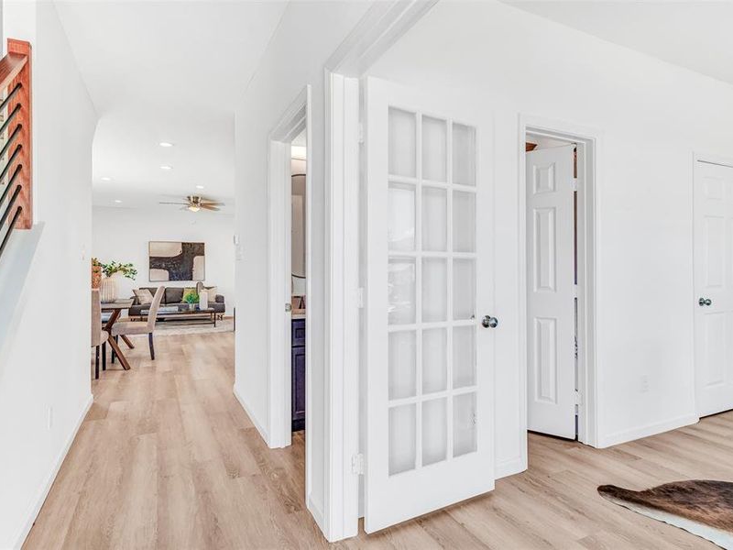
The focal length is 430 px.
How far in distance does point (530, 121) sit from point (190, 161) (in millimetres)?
4959

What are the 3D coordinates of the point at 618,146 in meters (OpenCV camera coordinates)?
(1.69, -0.86, 2.85)

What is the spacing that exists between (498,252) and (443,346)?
679mm

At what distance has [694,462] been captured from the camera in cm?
257

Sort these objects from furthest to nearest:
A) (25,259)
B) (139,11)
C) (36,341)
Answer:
(139,11) → (36,341) → (25,259)

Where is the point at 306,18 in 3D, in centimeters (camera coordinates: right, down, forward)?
(-30, -130, 219)

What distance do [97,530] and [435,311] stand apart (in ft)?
6.03

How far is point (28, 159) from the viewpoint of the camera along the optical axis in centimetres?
201

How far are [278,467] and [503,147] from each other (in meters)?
2.29

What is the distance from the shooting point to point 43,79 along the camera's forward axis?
234 centimetres

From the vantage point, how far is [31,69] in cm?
209

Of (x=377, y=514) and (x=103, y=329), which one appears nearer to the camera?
(x=377, y=514)

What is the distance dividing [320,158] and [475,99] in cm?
93

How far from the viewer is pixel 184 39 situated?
2.89 metres

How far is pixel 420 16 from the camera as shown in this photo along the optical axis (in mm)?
1469

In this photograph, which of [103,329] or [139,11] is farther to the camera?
[103,329]

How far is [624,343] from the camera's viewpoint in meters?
2.88

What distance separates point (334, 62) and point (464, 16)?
99 centimetres

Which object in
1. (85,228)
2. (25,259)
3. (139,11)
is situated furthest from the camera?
(85,228)

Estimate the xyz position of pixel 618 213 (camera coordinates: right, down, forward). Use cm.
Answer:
(170, -42, 285)

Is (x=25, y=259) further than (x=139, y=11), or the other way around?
(x=139, y=11)

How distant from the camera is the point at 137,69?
3.30 meters

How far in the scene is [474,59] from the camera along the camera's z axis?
2.37 meters
